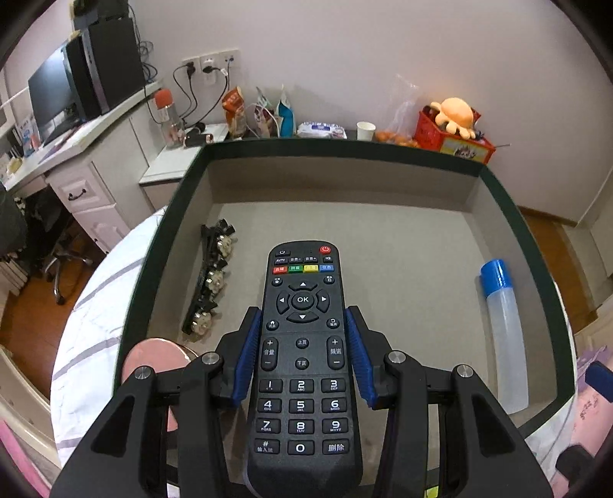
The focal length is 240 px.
Could you work out the distance between the blue cap at (497, 277) and the black plastic remote control at (302, 344) in centimetres?
=> 16.1 centimetres.
Check whether the distance from the camera to the black plastic remote control at (302, 344) exceeds 20 centimetres.
=> No.
Calculate the distance from the spot at (177, 307) to the spot at (110, 210). (Unit: centimetres)
=> 75.0 centimetres.
Please report the distance between the lens and the blue cap at (497, 277). (Unit: centimetres)
=> 13.9 centimetres.
Checking: how far is the spot at (131, 262) from the spot at (195, 175) in centimetres?
=> 9.9 centimetres.
